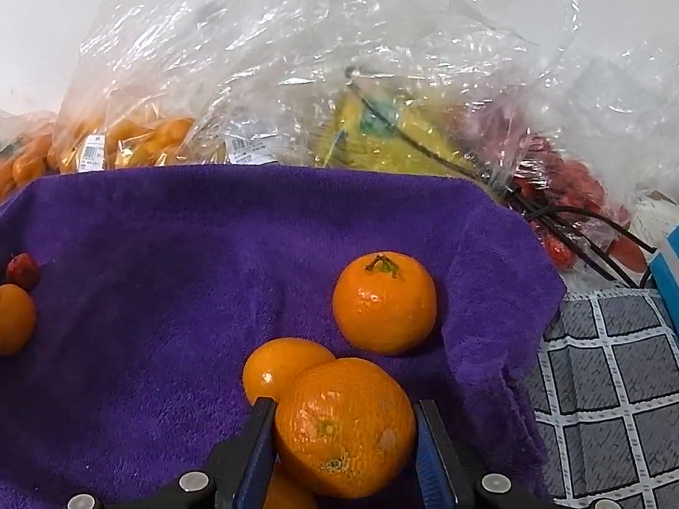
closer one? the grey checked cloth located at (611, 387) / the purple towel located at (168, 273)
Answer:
the grey checked cloth
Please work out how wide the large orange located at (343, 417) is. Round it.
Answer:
4 centimeters
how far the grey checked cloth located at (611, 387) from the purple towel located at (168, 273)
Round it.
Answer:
24 centimeters
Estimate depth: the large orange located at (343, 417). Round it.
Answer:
10 centimeters
